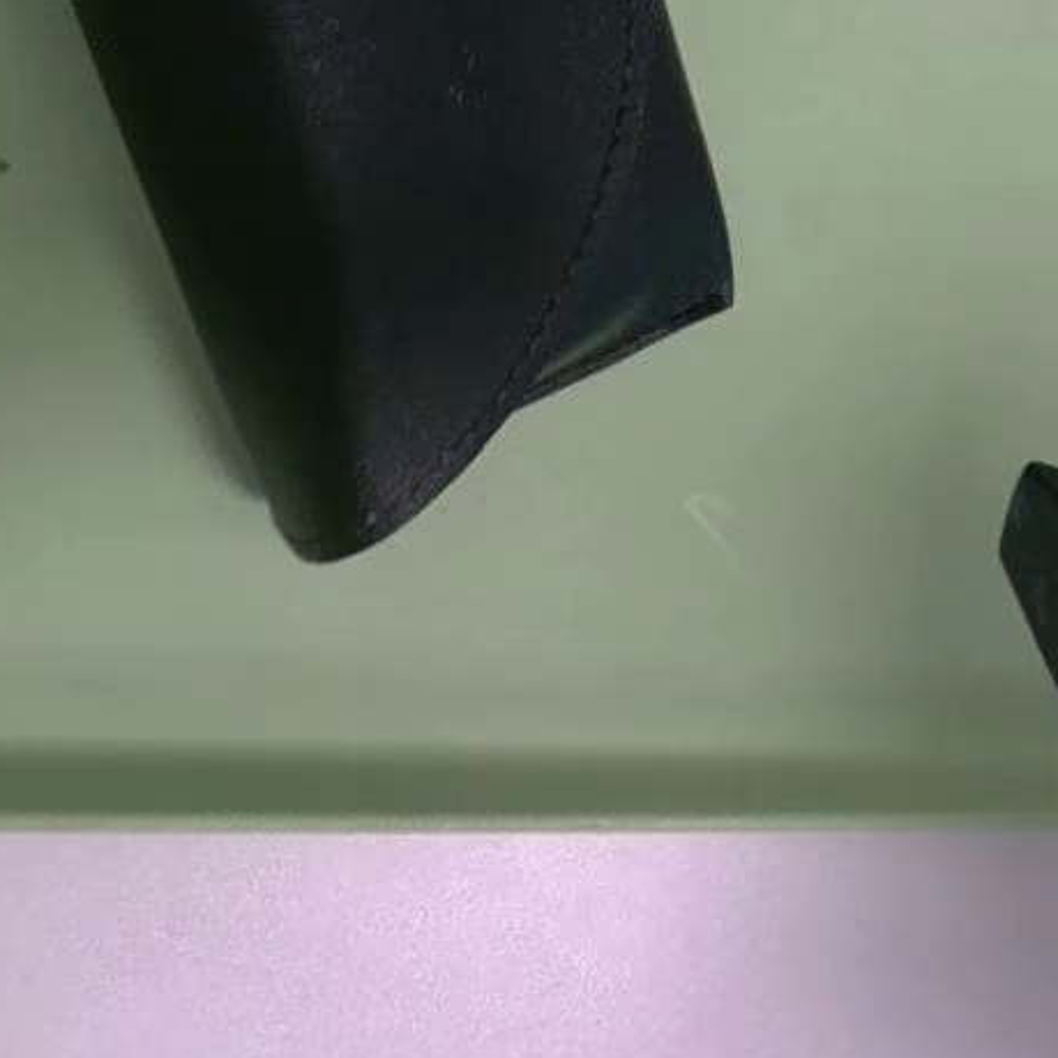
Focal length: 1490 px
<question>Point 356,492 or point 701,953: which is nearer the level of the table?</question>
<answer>point 701,953</answer>
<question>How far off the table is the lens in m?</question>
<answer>0.202</answer>
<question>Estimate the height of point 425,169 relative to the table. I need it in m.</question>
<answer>0.041</answer>
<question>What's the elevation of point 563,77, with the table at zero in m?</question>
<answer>0.037</answer>
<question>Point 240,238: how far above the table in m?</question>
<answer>0.038</answer>
